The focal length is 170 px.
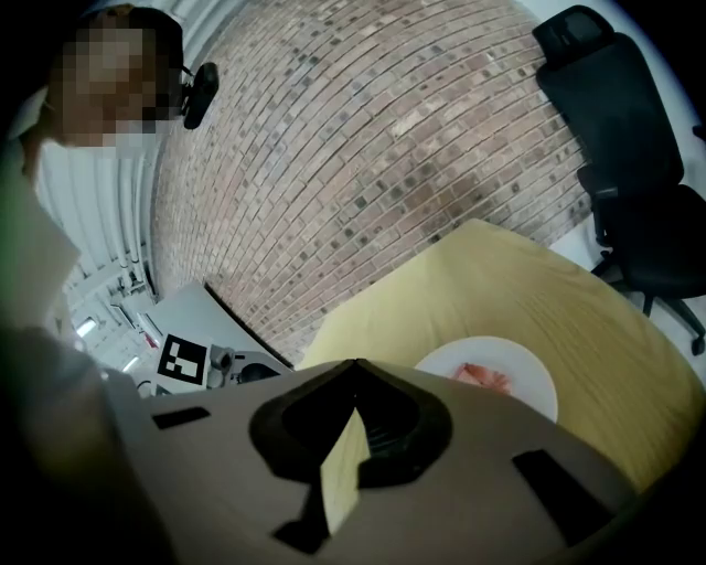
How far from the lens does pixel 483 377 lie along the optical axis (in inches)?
4.54

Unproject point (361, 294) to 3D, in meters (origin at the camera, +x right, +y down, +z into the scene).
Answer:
(0.023, 0.062, 0.572)

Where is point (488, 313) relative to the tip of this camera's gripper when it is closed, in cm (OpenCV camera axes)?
(17.2, -0.6, 6.4)

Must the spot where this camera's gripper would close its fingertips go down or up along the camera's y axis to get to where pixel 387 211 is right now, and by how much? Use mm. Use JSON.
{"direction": "up", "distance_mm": 305}

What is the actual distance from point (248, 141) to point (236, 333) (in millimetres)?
1313

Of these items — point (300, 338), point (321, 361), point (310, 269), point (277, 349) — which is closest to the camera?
point (321, 361)

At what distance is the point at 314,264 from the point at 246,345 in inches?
38.69

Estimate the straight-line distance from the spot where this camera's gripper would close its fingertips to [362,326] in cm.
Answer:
28.9

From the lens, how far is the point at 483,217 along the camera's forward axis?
527mm

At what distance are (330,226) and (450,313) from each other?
600 mm

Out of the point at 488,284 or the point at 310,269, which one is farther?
the point at 310,269

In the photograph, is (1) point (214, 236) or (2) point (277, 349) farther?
(2) point (277, 349)

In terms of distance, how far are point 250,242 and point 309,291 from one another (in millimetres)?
438

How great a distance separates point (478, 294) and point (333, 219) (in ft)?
1.983

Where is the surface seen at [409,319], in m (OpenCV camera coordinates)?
(0.098, 0.077, 0.281)

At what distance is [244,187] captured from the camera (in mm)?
685

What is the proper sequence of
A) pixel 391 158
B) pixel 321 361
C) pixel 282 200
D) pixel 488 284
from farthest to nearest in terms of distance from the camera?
pixel 282 200 → pixel 391 158 → pixel 321 361 → pixel 488 284

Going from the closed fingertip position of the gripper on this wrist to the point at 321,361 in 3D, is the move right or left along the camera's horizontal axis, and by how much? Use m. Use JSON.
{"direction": "left", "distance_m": 0.075}

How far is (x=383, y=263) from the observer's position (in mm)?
723

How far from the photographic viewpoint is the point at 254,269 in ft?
3.053

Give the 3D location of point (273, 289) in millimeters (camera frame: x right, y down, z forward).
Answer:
(-507, 84, 969)

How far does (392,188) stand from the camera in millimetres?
569

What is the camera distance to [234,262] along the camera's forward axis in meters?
0.946

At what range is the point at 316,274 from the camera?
32.93 inches

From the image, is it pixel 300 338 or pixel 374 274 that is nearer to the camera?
pixel 374 274

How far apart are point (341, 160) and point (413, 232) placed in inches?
15.54

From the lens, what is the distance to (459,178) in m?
0.489
